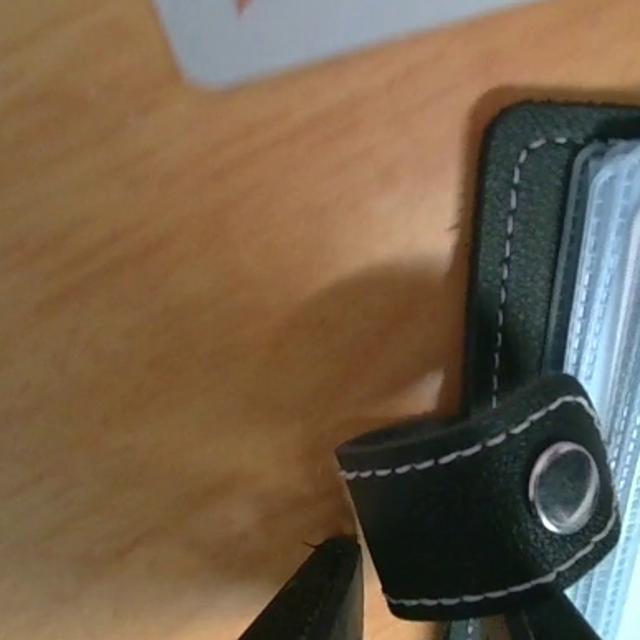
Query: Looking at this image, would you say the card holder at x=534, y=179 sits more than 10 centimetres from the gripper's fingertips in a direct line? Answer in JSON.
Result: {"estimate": false}
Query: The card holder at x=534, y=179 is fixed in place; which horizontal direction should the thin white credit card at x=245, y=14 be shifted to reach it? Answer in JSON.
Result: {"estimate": "right"}
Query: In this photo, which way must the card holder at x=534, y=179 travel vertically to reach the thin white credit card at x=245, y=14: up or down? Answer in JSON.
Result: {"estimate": "up"}
